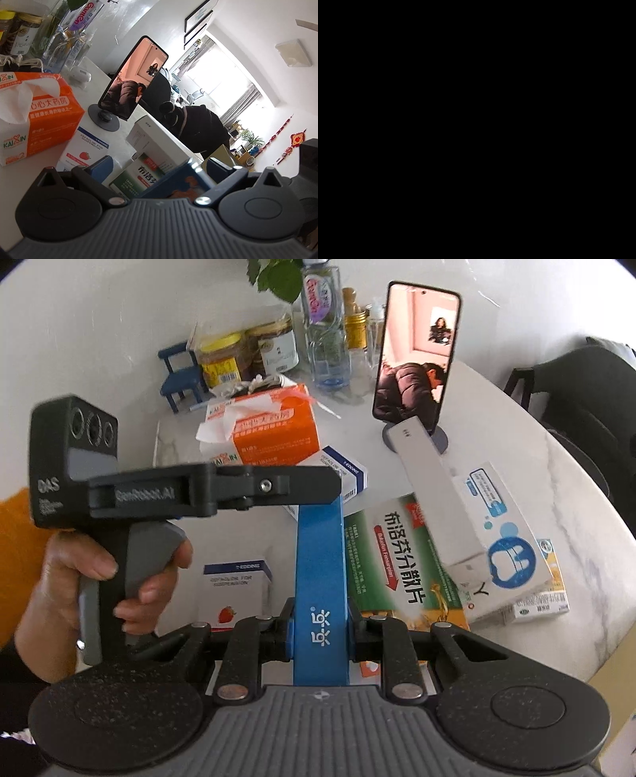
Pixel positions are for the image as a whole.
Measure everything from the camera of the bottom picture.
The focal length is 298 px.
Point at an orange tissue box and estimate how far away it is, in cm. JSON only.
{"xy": [274, 427], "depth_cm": 29.4}
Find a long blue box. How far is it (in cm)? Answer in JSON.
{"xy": [320, 578], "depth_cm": 12.8}
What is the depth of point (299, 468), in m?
0.135
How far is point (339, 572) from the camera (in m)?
0.129
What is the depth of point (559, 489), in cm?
29.5
